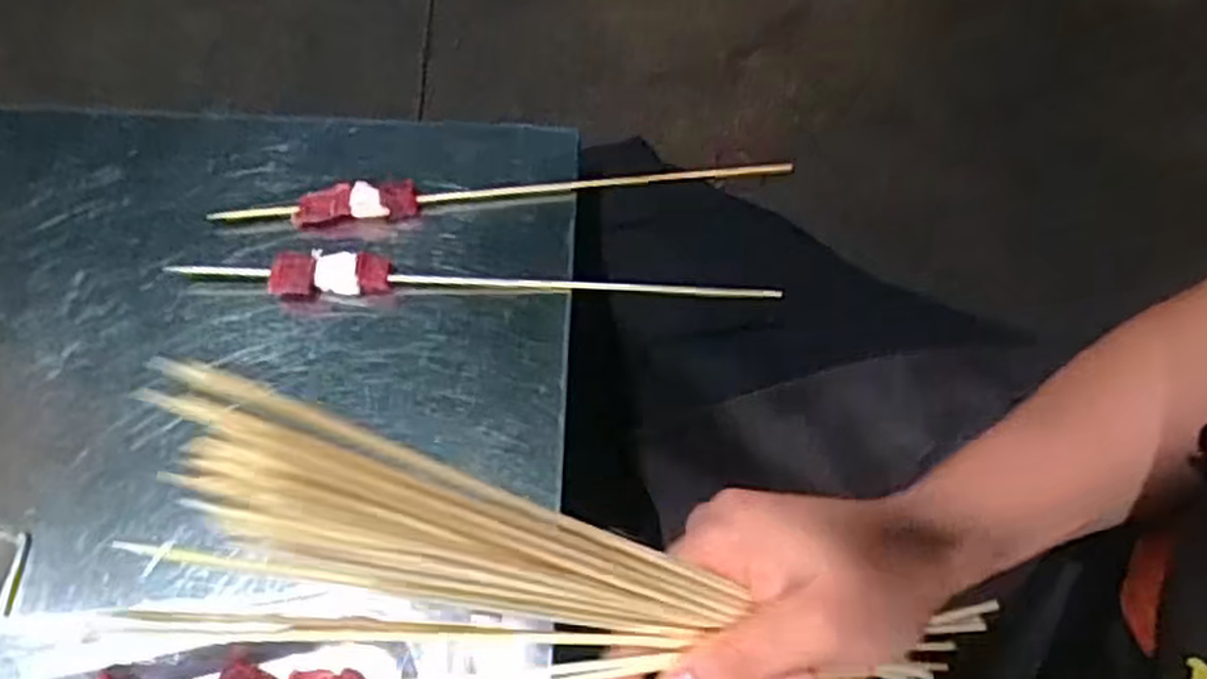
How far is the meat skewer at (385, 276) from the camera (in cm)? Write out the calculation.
Endpoints: (165, 268), (783, 295)
Real size ≈ 30.1 cm
Size in the image = √((783 − 165)² + (295 − 268)²) = 619 px
Focal length ≈ 910 px
Depth = focal length × real size / size in the image = 910 × 30.1 / 619 = 44.3 cm
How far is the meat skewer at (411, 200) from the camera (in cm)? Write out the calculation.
Endpoints: (208, 214), (793, 163)
Real size ≈ 30.3 cm
Size in the image = √((793 − 208)² + (214 − 163)²) = 587 px
Depth = focal length × real size / size in the image = 910 × 30.3 / 587 = 47.0 cm
